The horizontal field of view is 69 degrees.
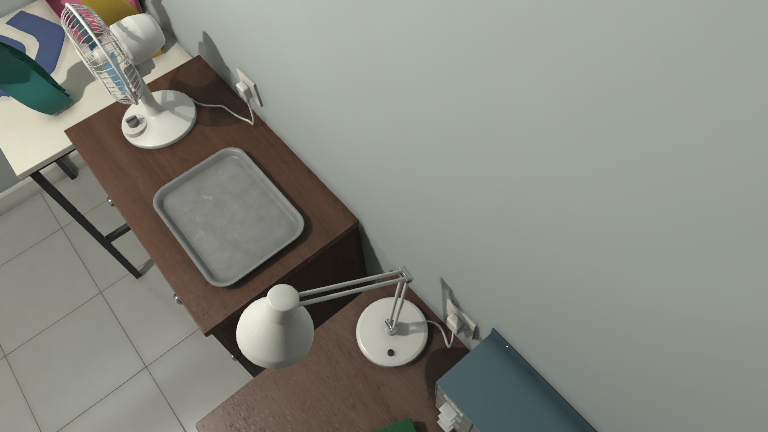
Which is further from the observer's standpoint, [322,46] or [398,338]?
[398,338]

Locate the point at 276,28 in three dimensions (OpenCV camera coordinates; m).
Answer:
(-0.204, -0.355, 1.054)

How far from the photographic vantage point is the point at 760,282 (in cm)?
48.0

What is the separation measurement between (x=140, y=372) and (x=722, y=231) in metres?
2.088

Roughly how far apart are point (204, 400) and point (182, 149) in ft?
3.236

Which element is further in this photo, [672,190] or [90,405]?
[90,405]

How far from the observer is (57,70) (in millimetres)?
1823

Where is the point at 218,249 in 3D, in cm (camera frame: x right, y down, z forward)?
(-40.4, 8.2, 135.8)

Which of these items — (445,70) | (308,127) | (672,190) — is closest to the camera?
(672,190)

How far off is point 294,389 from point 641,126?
1010mm

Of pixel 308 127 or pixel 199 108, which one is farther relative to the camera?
pixel 199 108

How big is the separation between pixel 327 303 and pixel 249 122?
562 millimetres

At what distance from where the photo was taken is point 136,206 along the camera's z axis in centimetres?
144.2

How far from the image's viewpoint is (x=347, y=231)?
1381mm

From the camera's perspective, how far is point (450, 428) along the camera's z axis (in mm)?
1171

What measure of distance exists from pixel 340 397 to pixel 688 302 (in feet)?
2.808

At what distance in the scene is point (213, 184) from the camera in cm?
146.0

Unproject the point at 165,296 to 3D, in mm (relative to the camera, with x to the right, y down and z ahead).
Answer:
(-880, 324, 2241)

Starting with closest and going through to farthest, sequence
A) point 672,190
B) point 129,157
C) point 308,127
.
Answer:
point 672,190 → point 308,127 → point 129,157

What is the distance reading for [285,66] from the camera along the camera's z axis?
114.4cm

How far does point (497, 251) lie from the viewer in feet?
2.829

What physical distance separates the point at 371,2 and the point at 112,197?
104.2 centimetres

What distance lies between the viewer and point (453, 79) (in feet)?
2.211
